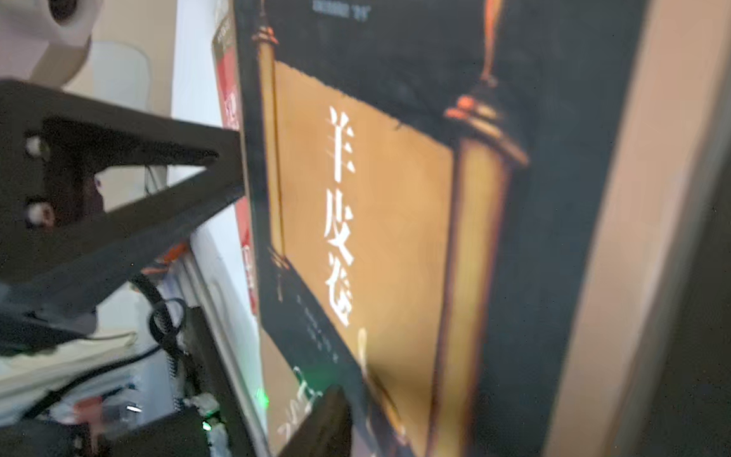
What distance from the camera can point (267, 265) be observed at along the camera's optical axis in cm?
16.9

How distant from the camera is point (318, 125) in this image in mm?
111

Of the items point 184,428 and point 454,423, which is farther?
point 184,428

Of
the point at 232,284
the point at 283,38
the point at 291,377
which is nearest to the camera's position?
the point at 283,38

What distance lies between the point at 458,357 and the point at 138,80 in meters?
0.494

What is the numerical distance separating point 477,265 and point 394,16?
0.044 metres

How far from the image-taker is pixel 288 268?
0.491ft

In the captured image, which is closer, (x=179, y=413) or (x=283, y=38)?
(x=283, y=38)

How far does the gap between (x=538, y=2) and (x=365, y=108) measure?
46mm

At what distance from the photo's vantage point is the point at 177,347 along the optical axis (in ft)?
1.297

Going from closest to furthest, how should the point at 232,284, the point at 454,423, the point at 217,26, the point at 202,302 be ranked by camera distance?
the point at 454,423, the point at 217,26, the point at 232,284, the point at 202,302

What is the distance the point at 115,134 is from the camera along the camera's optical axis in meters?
0.189

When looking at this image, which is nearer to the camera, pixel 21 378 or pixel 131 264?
pixel 131 264

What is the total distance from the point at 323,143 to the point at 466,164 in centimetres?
5.2

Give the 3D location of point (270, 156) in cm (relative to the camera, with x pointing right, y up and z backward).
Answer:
(-2.9, 2.2, -14.5)

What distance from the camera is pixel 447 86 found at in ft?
0.214

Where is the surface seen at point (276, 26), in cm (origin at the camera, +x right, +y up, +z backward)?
(-2.4, 5.3, -12.1)

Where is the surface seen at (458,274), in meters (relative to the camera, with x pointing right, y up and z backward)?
(0.017, -0.008, -0.076)

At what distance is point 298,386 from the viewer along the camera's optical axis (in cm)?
16.5

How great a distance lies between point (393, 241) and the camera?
9.2cm

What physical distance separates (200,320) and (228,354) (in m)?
0.048

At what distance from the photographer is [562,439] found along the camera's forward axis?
0.218 feet

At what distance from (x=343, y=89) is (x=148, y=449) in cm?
28.9
